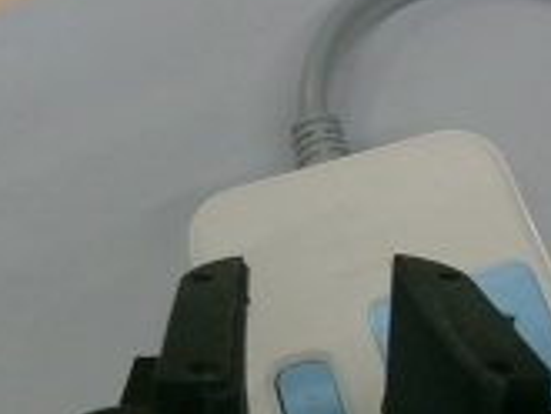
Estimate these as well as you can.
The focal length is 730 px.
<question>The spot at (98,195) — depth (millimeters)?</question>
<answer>191 mm.</answer>
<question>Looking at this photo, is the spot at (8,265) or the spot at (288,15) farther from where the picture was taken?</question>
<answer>The spot at (288,15).</answer>
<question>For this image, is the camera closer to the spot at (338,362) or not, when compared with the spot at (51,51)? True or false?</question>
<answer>True.</answer>
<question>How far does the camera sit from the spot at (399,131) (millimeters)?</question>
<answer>195 mm.</answer>
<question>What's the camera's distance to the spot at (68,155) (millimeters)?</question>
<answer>197 mm.</answer>
